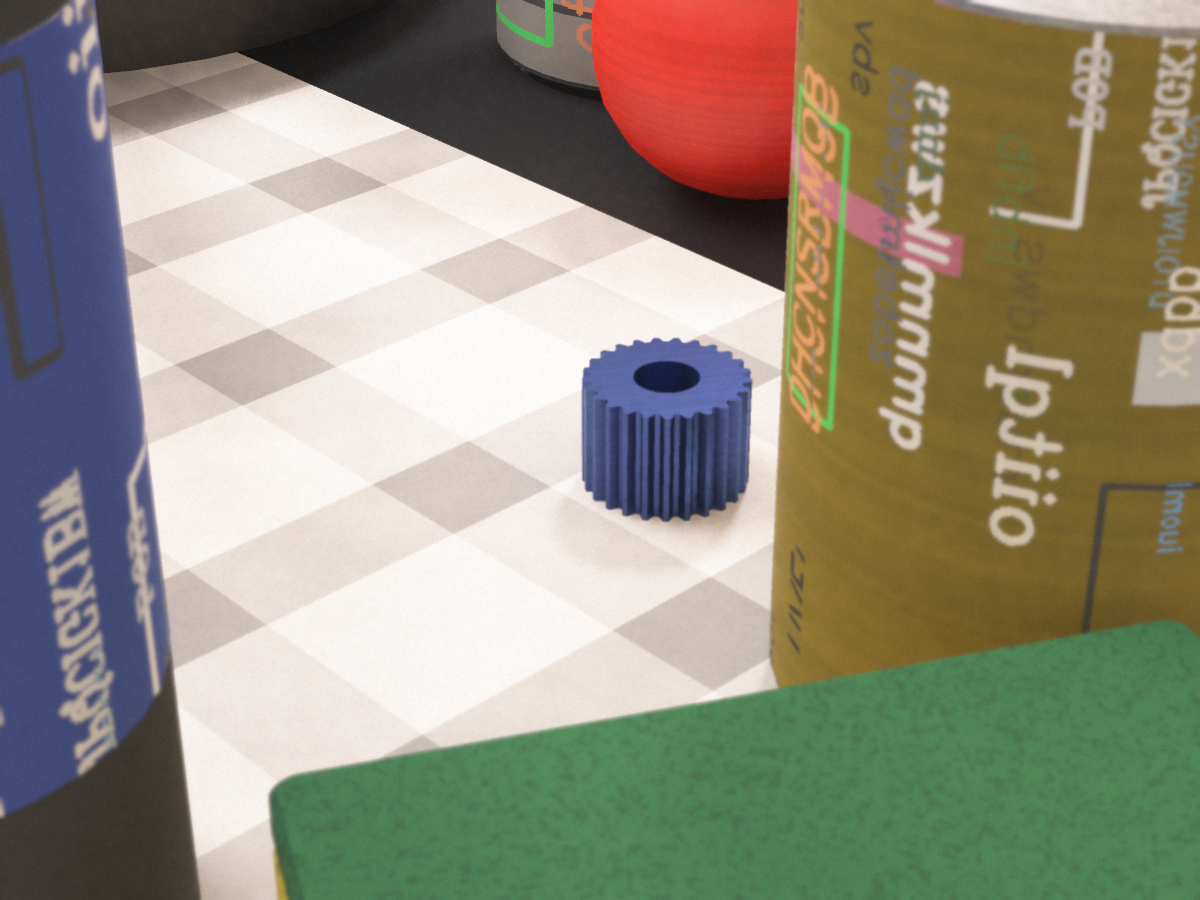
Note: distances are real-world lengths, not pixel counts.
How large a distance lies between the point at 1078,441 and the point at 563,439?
131 millimetres

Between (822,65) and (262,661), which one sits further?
(262,661)

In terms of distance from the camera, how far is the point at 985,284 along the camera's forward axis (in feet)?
0.777

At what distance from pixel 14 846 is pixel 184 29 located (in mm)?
308

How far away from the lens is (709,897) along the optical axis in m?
0.206

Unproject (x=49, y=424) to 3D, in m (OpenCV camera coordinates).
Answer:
(-0.050, -0.002, 0.205)

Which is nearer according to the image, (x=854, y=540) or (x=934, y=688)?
(x=934, y=688)

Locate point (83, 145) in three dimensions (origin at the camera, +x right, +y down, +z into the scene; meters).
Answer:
(-0.047, -0.027, 0.202)

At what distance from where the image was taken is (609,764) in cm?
22.3

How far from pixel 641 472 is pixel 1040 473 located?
0.100m

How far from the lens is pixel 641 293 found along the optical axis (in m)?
0.405

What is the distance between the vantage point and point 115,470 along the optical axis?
217mm

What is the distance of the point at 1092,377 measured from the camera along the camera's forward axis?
237 mm

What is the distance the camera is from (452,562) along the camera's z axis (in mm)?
329

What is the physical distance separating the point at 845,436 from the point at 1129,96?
5.6 centimetres

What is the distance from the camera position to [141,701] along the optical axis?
9.06 inches

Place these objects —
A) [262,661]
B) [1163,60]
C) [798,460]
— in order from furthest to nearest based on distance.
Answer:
[262,661], [798,460], [1163,60]

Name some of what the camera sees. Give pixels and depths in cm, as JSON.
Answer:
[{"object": "gear", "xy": [666, 428], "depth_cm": 33.0}]
